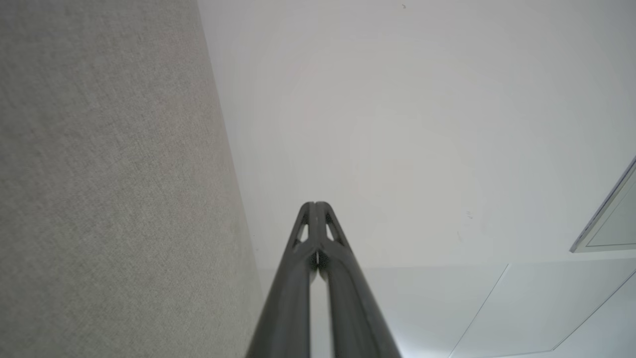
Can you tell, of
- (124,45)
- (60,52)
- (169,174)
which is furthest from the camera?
(169,174)

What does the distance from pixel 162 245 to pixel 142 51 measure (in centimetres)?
15.8

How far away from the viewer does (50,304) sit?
0.120m

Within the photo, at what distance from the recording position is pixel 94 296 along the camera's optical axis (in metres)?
0.143

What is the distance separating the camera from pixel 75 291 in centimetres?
13.2

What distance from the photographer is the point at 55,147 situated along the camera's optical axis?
12.4 cm

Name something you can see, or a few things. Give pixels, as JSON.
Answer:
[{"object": "pale wall", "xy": [422, 125]}]

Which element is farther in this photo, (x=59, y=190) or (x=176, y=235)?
(x=176, y=235)

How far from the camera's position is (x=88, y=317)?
13.9cm

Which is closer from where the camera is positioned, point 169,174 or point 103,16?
point 103,16

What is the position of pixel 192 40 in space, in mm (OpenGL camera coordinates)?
(-136, 142, -262)

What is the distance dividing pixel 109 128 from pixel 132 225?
0.070m

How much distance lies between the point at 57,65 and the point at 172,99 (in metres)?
0.100

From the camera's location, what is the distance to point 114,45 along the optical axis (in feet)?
0.525

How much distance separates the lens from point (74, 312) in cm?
13.2

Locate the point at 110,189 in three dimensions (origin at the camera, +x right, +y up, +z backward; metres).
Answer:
(-0.137, -0.012, -0.158)

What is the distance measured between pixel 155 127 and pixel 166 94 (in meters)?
0.034

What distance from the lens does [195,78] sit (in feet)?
0.863
